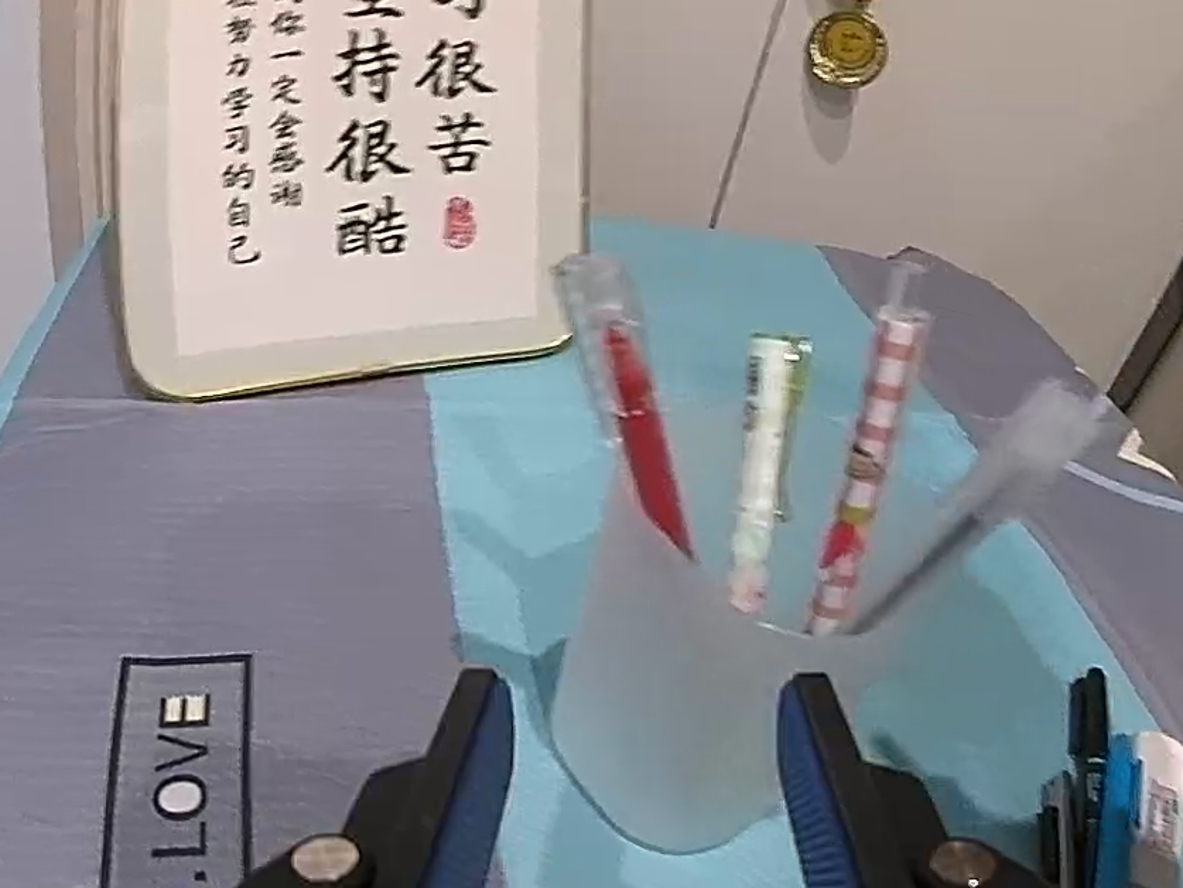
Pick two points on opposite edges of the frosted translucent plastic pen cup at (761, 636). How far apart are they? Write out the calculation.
True size ≈ 6.8 cm
Opposite edges: (587, 590), (886, 670)
Size in the image = √((886 - 587)² + (670 - 590)²) = 310 px
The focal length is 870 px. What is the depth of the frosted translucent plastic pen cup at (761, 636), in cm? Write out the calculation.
Depth = focal length × true size / size in the image = 870 × 6.8 / 310 = 19.1 cm
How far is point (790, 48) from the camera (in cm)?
61.8
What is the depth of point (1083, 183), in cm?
74.0
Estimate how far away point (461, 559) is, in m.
0.273
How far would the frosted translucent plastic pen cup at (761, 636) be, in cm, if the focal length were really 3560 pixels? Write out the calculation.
Depth = focal length × true size / size in the image = 3560 × 6.8 / 310 = 78.1 cm
